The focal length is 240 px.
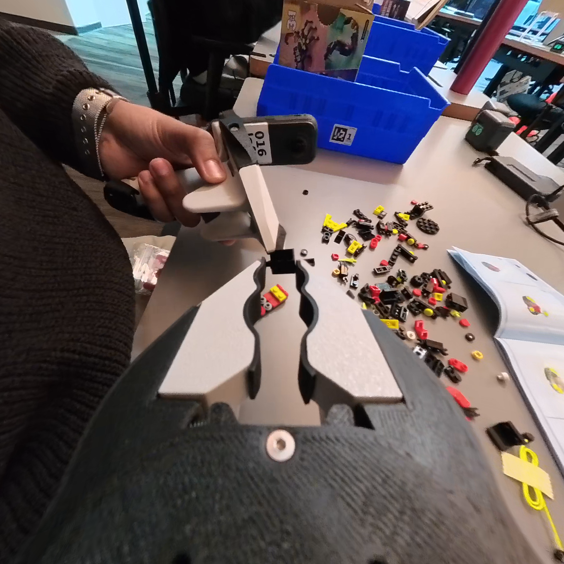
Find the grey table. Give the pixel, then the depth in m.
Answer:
[351, 189], 0.371 m

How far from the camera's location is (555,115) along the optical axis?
1.722m

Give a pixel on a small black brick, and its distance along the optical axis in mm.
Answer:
(282, 261), 150 mm

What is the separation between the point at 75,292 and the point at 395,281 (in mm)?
278

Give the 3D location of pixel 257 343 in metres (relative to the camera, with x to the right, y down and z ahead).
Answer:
(-0.008, 0.020, 0.079)

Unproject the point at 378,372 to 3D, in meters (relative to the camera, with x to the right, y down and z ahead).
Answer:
(0.028, 0.027, 0.069)

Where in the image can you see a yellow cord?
(534,503)

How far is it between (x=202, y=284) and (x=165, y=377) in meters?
0.170

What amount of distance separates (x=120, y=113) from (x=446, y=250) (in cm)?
38.4

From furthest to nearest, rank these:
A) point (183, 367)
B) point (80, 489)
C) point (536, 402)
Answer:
1. point (536, 402)
2. point (183, 367)
3. point (80, 489)

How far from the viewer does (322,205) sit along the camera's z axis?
1.098ft

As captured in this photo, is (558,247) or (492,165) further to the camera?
(492,165)

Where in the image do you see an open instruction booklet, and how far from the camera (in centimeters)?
[518,305], 24.2 centimeters

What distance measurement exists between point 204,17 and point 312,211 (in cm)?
90.0

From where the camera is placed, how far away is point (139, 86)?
2.181 meters

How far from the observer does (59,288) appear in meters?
0.140

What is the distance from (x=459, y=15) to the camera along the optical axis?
2771 millimetres

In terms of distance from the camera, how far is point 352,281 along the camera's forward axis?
0.839ft

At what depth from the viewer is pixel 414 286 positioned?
0.270 m

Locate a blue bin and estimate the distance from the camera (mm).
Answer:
(351,122), 394 mm

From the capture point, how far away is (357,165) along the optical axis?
42.1 cm

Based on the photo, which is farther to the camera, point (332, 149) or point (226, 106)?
point (226, 106)
